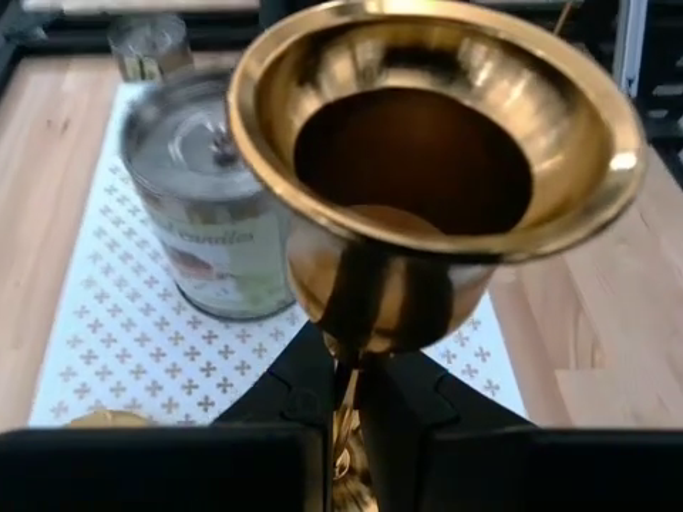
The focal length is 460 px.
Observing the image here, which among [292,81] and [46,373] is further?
[46,373]

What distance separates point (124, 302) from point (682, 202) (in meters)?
0.52

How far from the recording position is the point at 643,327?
39.7cm

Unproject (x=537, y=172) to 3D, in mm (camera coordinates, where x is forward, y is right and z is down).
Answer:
(79, 32, -14)

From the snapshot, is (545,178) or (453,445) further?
(545,178)

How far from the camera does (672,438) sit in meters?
0.04

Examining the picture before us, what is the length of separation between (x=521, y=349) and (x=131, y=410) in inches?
11.68

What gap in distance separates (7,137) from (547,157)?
0.57m

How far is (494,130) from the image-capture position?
0.277ft

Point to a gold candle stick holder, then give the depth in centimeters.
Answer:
(434,142), 8.8 centimeters

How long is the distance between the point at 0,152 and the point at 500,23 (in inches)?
21.46

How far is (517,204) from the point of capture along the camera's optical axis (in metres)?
0.08

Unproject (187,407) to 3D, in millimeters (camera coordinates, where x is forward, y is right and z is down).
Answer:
(197, -68, 67)

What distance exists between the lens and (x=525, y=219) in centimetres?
7.6

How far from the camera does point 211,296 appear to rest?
20.3cm

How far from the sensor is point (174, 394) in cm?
19.9

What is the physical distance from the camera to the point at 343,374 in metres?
0.09

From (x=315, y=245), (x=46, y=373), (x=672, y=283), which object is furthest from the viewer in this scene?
(x=672, y=283)
